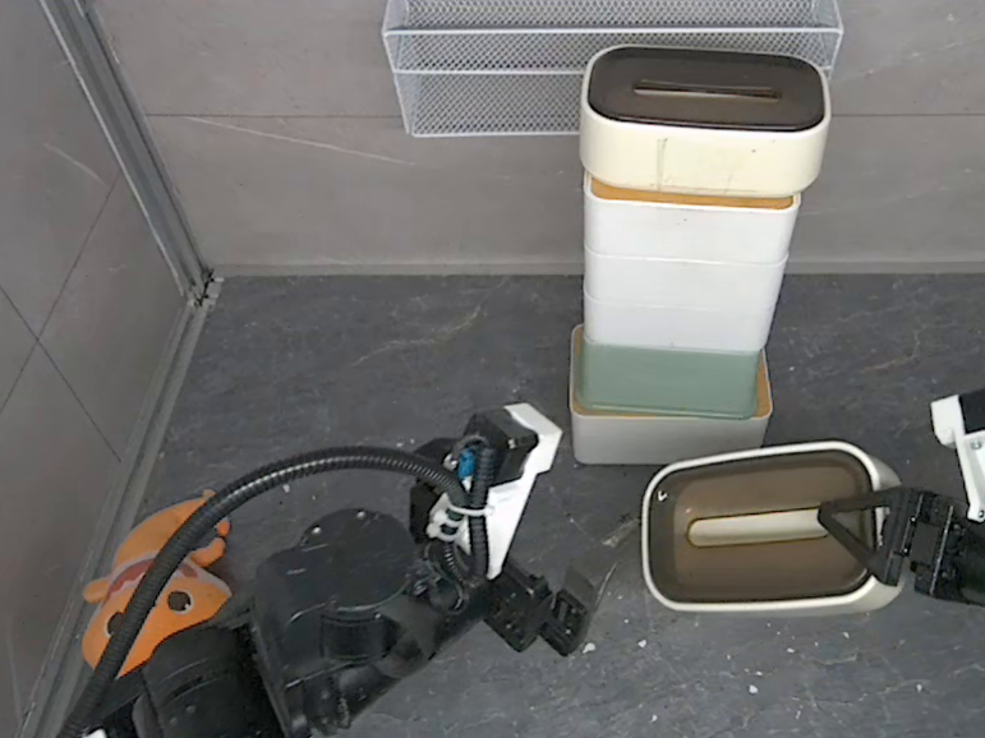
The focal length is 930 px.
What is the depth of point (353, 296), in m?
1.21
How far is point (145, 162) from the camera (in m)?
1.10
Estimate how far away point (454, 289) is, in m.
1.22
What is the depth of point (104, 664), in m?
0.42
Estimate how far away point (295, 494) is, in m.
1.02
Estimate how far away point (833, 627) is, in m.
0.92
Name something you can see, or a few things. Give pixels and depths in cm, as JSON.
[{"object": "white box grey-blue lid", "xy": [671, 300], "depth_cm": 86.5}, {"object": "bamboo-lid tissue box front", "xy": [671, 300], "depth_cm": 86.5}, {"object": "white wire mesh basket", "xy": [460, 60], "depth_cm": 90.4}]
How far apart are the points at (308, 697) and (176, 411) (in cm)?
73.4
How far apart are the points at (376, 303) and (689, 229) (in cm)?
55.8
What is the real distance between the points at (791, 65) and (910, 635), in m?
0.56
